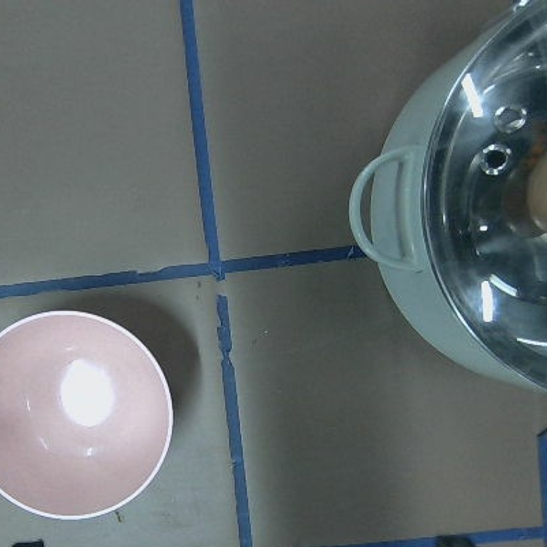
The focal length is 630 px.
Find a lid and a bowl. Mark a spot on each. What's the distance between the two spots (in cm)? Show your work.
Lid: pixel (524, 150), depth: about 42.1 cm
Bowl: pixel (68, 412), depth: about 50.7 cm
Gap across the image: about 37.1 cm
Depth gap = 50.7 - 42.1 = 8.6 cm
Distance = sqrt(gap across the image^2 + depth gap^2) = sqrt(37.1^2 + 8.6^2) = 38.1 cm
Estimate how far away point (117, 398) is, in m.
0.502
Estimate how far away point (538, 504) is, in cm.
49.6
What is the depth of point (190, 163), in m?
0.486
